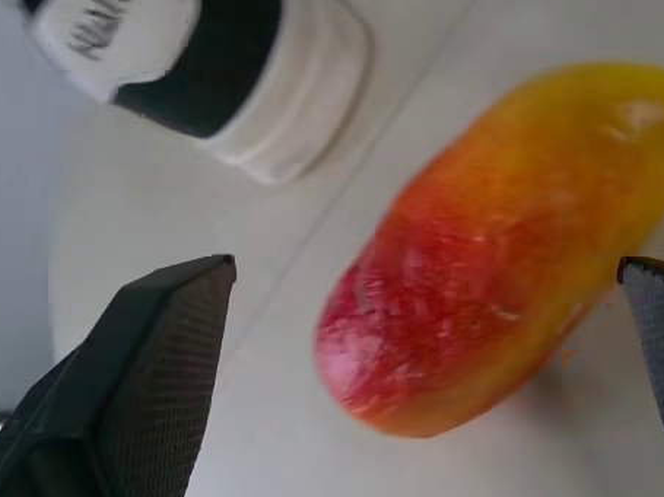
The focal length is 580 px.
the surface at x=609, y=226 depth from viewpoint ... 11 cm
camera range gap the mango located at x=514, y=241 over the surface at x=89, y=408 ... 5 cm
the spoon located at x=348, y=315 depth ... not in frame
